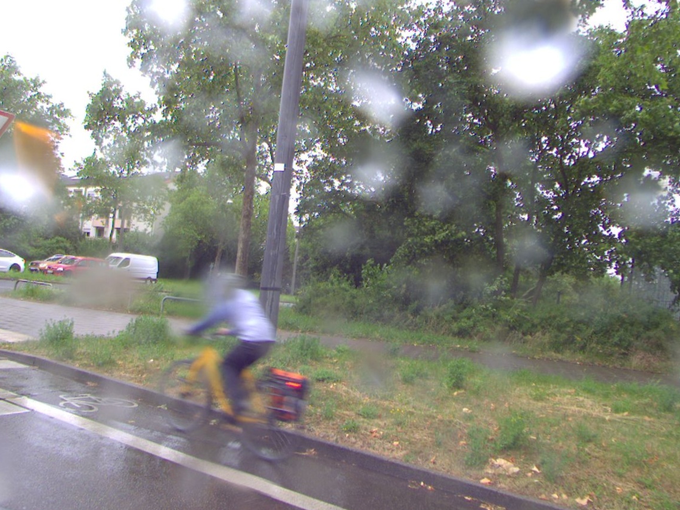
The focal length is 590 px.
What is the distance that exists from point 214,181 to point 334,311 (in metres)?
47.5

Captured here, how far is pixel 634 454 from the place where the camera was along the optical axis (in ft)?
18.9

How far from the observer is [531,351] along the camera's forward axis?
553 inches

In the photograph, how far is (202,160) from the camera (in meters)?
19.6

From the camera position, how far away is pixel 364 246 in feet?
99.3

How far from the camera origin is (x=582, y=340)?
14125 millimetres

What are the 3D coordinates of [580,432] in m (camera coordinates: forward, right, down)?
(6.36, 2.53, 1.82)

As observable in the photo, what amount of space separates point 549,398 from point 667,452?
1.90 m

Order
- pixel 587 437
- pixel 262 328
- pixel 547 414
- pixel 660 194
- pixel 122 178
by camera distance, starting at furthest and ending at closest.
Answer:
pixel 122 178
pixel 660 194
pixel 547 414
pixel 587 437
pixel 262 328

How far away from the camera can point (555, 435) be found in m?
6.32

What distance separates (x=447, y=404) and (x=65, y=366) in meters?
5.10

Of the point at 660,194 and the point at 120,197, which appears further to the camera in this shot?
the point at 120,197

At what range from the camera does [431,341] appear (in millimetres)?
14413

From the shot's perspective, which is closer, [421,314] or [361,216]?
[421,314]

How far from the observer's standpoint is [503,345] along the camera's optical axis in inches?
583

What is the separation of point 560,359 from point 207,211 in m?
48.3

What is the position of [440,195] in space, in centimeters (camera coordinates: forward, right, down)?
(1734, 284, -163)

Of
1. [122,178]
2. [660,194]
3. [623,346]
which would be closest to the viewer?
[623,346]

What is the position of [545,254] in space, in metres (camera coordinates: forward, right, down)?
(22.51, 7.55, 0.03)

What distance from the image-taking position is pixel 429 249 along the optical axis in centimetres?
1723

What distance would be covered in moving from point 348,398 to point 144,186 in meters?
45.8

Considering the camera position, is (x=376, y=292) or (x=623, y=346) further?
(x=376, y=292)

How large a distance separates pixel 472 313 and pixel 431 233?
2.67 metres
